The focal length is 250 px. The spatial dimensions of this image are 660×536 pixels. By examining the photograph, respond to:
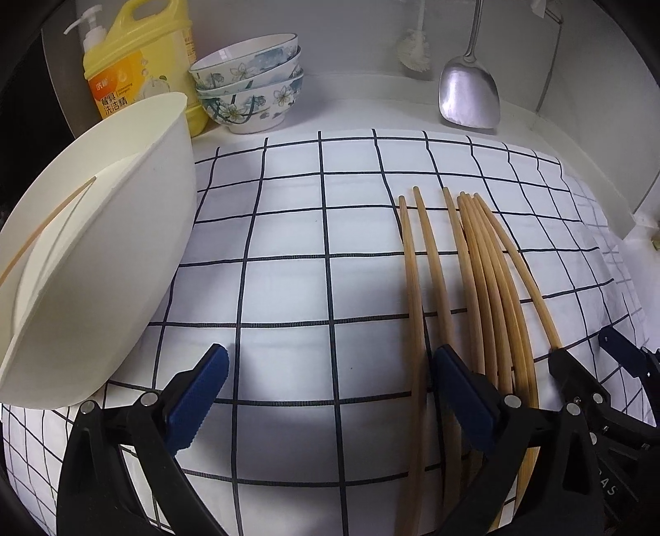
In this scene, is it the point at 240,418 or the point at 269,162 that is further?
the point at 269,162

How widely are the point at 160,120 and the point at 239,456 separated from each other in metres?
0.262

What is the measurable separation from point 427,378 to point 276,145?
203 millimetres

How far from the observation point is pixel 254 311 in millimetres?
125

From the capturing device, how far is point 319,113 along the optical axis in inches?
10.16

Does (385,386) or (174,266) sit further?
(174,266)

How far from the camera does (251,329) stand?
0.392 feet

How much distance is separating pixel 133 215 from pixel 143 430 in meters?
0.080

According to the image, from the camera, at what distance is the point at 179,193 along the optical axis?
0.116 meters

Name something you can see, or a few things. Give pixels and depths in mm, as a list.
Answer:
- cream basin (123, 264): 80 mm

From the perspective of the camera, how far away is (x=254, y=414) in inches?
3.85

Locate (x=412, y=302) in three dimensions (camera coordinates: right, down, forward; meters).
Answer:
(0.042, 0.014, 0.126)

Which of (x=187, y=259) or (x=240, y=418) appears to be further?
(x=187, y=259)

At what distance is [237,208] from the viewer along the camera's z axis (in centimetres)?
16.6

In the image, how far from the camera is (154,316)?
121mm

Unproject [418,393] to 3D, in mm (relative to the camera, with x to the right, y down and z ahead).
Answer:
(41, 54, 102)

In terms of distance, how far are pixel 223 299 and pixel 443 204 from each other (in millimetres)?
159

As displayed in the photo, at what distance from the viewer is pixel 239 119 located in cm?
20.4
